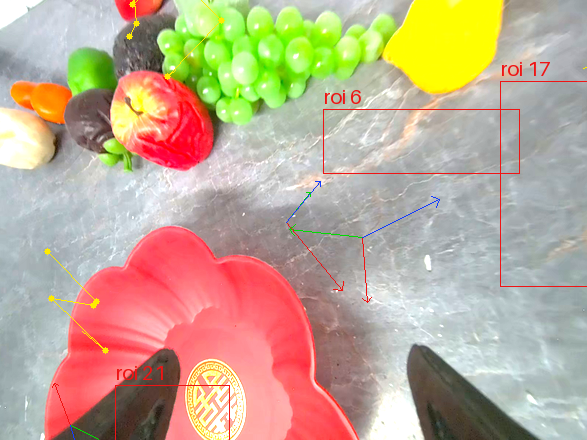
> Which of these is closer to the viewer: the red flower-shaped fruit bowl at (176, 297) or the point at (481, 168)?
The point at (481, 168) is nearer.
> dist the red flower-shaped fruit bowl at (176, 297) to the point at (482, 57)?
Best guess: 26.1 centimeters.
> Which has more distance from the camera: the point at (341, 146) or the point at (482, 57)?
The farther one is the point at (341, 146).
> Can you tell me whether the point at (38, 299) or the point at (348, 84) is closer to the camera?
The point at (348, 84) is in front.
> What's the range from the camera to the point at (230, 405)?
The depth is 19.8 centimeters.
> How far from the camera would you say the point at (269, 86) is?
Its depth is about 17.4 centimeters.
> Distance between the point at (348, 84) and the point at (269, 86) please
Around 6.3 centimeters.
